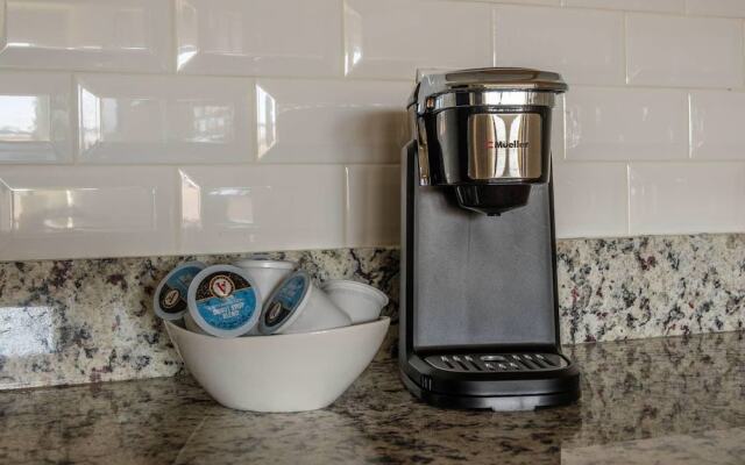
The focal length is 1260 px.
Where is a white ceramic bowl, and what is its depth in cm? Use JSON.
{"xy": [278, 366], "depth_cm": 85.4}
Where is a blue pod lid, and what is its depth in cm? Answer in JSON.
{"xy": [224, 301], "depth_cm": 86.1}
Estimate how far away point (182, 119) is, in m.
1.016
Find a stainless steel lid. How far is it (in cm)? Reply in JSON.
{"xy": [488, 87], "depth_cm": 86.9}
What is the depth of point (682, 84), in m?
1.166
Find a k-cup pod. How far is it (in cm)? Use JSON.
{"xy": [299, 308], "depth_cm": 85.6}
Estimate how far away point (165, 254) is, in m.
1.012
